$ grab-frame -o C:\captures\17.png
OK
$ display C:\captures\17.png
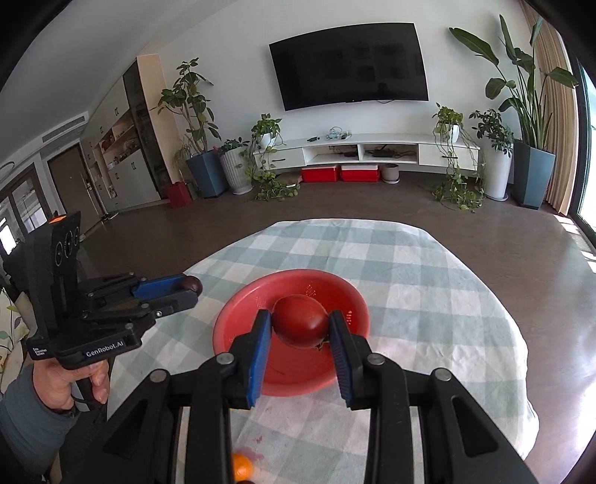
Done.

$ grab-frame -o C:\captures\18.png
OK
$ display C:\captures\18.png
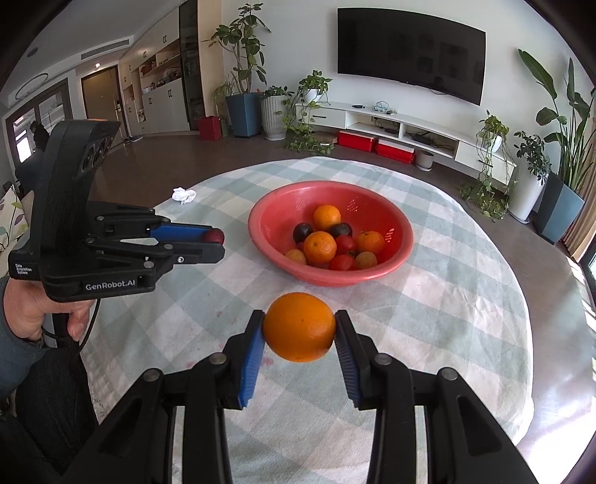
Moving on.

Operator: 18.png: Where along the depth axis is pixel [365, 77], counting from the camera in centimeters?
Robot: Approximately 159.7cm
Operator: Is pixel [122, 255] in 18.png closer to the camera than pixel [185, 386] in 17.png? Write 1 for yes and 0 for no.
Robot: 0
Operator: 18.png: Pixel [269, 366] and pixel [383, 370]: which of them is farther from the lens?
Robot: Pixel [269, 366]
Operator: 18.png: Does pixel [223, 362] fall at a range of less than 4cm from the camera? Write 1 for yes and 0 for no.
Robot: 0
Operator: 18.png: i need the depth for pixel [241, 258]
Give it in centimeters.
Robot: Approximately 29.7cm
